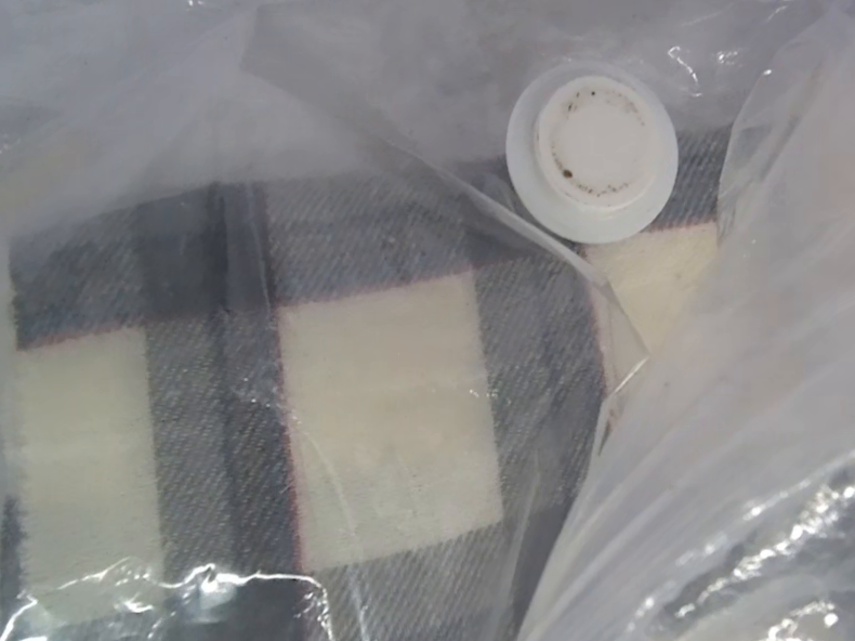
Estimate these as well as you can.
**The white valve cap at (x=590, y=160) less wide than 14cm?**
yep

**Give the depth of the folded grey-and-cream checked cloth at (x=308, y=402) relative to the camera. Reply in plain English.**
Estimated at 25.2cm.

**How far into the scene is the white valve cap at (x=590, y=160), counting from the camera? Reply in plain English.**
The camera is 24.9cm from the white valve cap at (x=590, y=160).

